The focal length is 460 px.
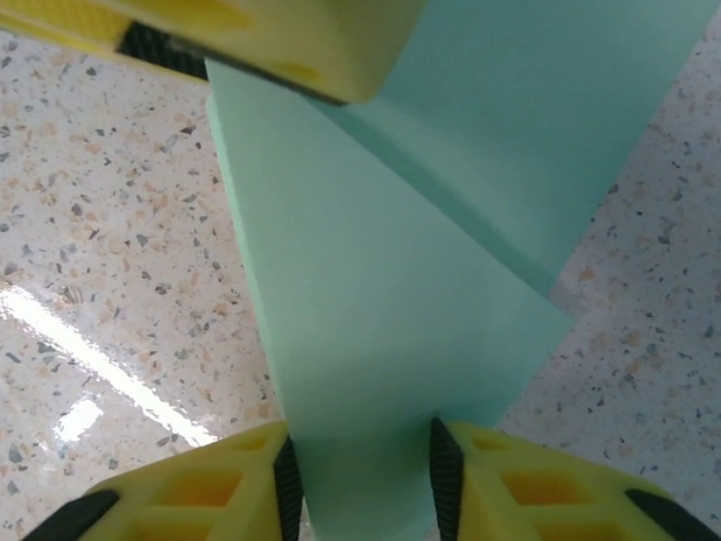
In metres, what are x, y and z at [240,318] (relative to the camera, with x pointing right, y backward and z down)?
(-0.028, -0.108, 0.011)

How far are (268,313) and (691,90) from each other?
11.9cm

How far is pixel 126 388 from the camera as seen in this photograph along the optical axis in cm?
10.6

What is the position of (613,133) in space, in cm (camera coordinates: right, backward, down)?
(6.3, -11.3, -3.4)

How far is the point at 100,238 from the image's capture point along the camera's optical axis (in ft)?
0.35

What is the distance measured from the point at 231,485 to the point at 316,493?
0.04 m

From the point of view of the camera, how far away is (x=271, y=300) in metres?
0.10

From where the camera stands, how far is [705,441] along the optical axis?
0.376ft

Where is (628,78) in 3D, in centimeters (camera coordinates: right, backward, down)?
(6.7, -11.4, -4.8)

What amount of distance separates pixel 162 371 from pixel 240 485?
0.172ft

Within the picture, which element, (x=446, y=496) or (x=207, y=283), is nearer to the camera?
(x=446, y=496)

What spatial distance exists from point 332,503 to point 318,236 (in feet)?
0.20

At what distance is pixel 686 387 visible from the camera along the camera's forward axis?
0.375 ft

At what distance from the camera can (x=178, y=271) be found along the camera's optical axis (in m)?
0.11

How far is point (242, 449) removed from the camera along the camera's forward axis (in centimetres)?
7.6

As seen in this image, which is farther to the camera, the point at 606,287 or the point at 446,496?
the point at 606,287

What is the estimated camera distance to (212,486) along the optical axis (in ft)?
0.23

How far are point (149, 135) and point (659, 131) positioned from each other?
12.6 centimetres

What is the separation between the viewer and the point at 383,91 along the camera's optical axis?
10.6cm

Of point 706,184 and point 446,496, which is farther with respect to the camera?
point 706,184

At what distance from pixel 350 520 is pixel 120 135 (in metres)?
0.10
